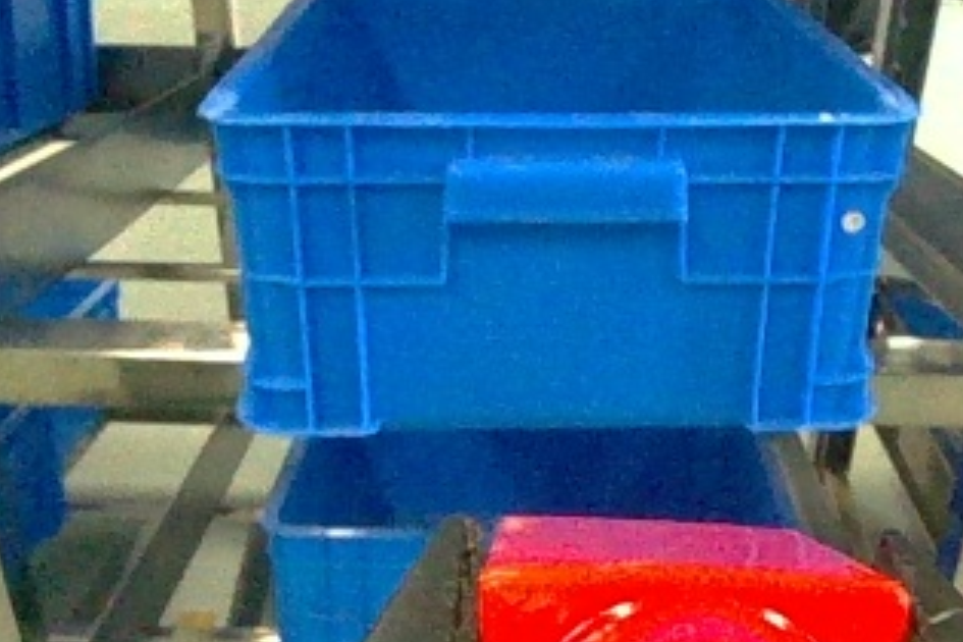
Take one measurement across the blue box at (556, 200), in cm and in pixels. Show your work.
True size ≈ 29.4 cm
Endpoints: (233, 200), (888, 200)
Apparent size = 888 - 233 = 655 px
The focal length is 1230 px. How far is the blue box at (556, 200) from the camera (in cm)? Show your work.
Depth = focal length × true size / apparent size = 1230 × 29.4 / 655 = 55.2 cm
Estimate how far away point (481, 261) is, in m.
0.554
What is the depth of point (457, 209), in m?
0.530
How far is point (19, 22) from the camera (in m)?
1.043
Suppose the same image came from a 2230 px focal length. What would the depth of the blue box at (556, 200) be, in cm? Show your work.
Depth = focal length × true size / apparent size = 2230 × 29.4 / 655 = 100.1 cm
